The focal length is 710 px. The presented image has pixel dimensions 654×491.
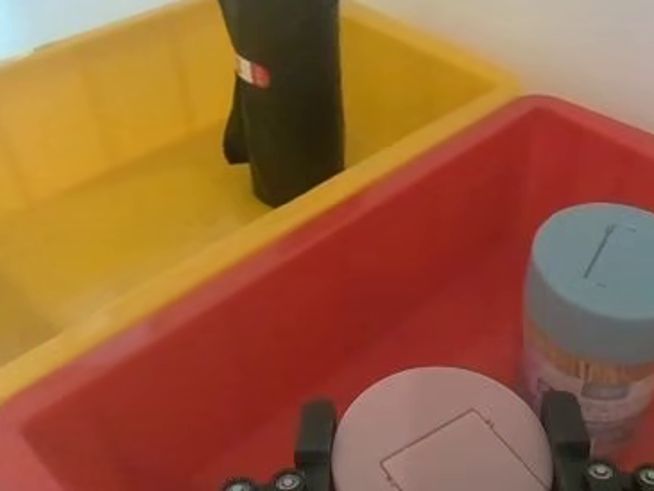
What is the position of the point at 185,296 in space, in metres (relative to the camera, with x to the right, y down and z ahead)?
(-0.041, 0.015, 0.211)

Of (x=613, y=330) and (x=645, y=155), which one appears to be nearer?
(x=613, y=330)

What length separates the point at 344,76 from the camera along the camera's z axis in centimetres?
36.9

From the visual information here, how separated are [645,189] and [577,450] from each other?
0.471 feet

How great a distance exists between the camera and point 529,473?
148mm

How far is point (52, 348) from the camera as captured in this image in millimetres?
200

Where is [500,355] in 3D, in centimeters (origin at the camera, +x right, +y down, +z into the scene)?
(6.8, 4.3, 26.9)

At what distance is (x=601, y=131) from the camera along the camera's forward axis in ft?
0.873

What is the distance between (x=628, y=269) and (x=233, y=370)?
0.408 feet

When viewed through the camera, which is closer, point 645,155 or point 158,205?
point 645,155

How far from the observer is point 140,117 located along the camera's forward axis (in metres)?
0.372

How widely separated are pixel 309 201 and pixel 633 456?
0.466ft

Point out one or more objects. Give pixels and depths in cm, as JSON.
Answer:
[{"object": "pink-lidded jar", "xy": [441, 466], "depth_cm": 15.1}]

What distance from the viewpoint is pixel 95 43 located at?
34.3 cm

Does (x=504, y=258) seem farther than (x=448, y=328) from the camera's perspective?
Yes

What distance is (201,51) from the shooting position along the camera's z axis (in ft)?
1.243

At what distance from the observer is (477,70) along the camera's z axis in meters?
0.306

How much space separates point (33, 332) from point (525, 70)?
253 millimetres
